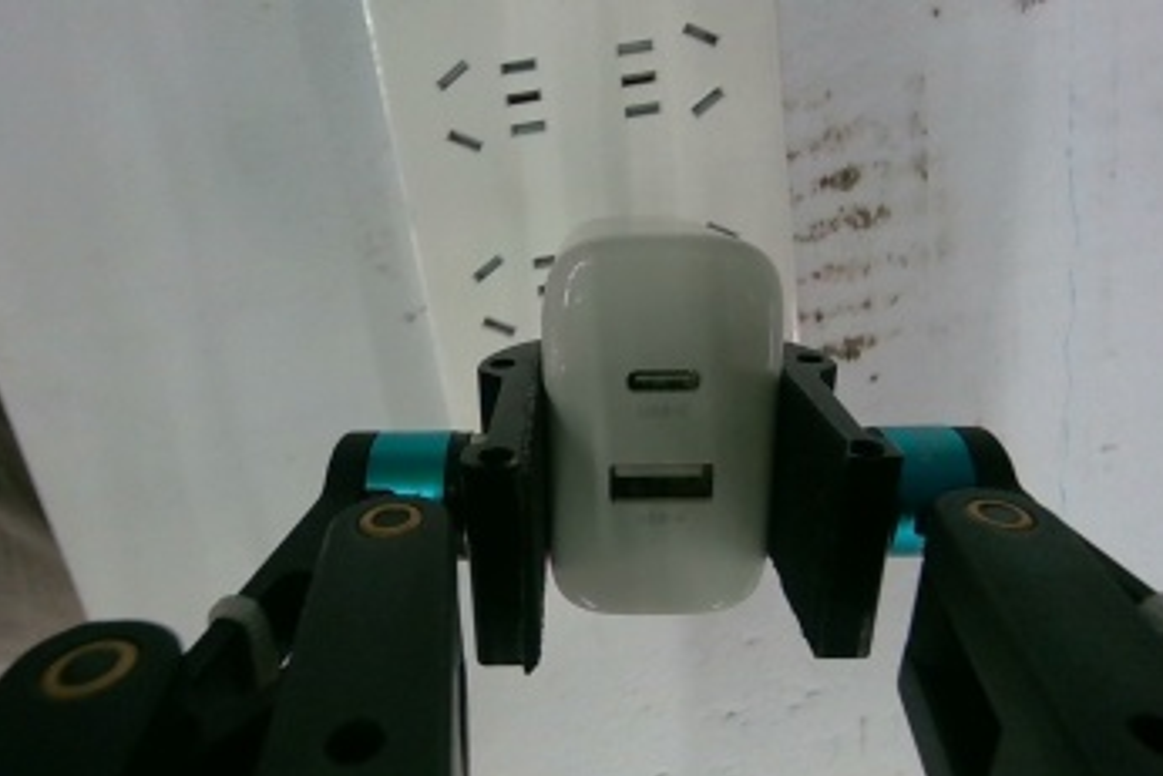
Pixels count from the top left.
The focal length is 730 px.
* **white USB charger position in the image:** (663, 438)
